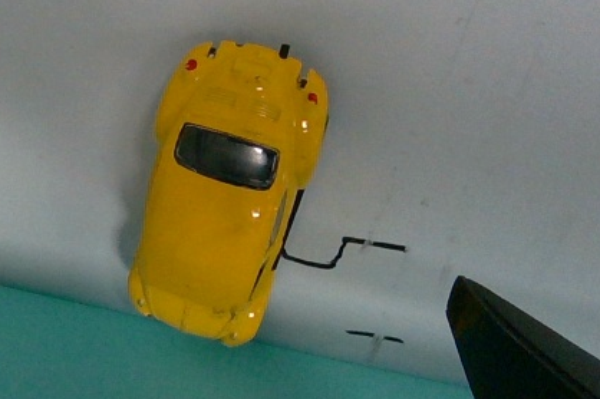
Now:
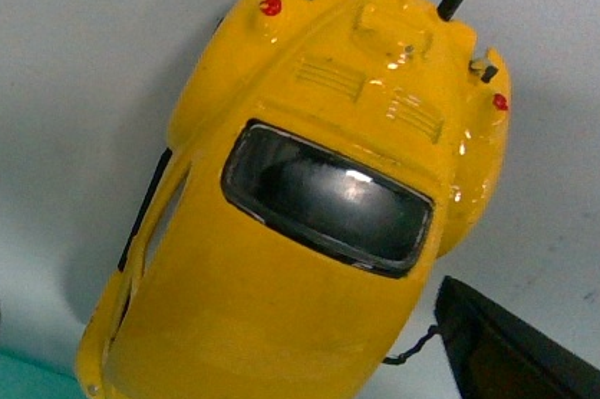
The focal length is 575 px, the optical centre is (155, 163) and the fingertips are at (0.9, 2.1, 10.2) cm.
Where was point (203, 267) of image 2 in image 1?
[170, 200]
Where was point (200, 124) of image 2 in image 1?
[165, 129]
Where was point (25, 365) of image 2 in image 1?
[104, 310]
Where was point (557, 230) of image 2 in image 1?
[391, 163]
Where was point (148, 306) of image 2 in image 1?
[152, 229]
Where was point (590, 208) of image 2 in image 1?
[403, 148]
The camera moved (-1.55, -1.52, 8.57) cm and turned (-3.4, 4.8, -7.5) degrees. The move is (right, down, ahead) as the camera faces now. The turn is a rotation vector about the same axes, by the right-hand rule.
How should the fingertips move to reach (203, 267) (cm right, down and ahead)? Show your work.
Match in image 1: (170, 200)
Lens distortion: small
With the camera's turn undone = (170, 200) rotated by (3.4, -4.8, 7.5) degrees = (119, 164)
Shift in y = 164 - 267 = -103 px
Pixels from centre = 164 - 163 = 1 px
Depth = (focal length * move down - pixels from centre * move ahead) / shift = (575 * (-1.52) - 1 * 8.57) / (-103) = (-874 - 8.57) / (-103) = -882.57 / (-103) = 8.6 cm
Right of the camera = (x - centre x) * depth / focal length = (203 - 155) * 8.6 / 575 = 0.7 cm
Down from the camera = (y - centre y) * depth / focal length = (267 - 163) * 8.6 / 575 = 1.6 cm
From the fingertips = (right, down, depth) - fingertips = (0.7, 1.6, 8.6) - (0.9, 2.1, 10.2) = (-0.2, -0.5, -1.6) cm
Is that point where the fingertips would close? maybe
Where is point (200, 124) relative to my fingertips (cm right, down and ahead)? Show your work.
Match in image 1: (165, 129)
Lens distortion: small
With the camera's turn undone = (165, 129) rotated by (3.4, -4.8, 7.5) degrees = (123, 93)
Shift in x = 123 - 200 = -77 px
Pixels from centre = 123 - 155 = -32 px
Depth = (focal length * move right - pixels from centre * move ahead) / shift = (575 * (-1.55) - (-32) * 8.57) / (-77) = (-891.25 - (-274.24)) / (-77) = -617.01 / (-77) = 8.0 cm
Right of the camera = (x - centre x) * depth / focal length = (200 - 155) * 8.0 / 575 = 0.6 cm
Down from the camera = (y - centre y) * depth / focal length = (124 - 163) * 8.0 / 575 = -0.5 cm
From the fingertips = (right, down, depth) - fingertips = (0.6, -0.5, 8.0) - (0.9, 2.1, 10.2) = (-0.3, -2.6, -2.2) cm
Is that point where the fingertips would close? no
